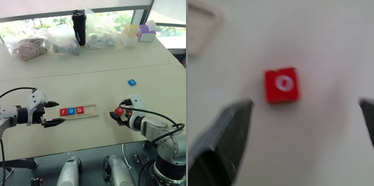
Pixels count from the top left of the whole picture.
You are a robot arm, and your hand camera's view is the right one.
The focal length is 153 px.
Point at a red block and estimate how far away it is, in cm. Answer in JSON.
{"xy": [282, 85], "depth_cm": 14.0}
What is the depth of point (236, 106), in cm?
7.8
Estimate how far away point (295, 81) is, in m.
0.141
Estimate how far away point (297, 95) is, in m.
0.138
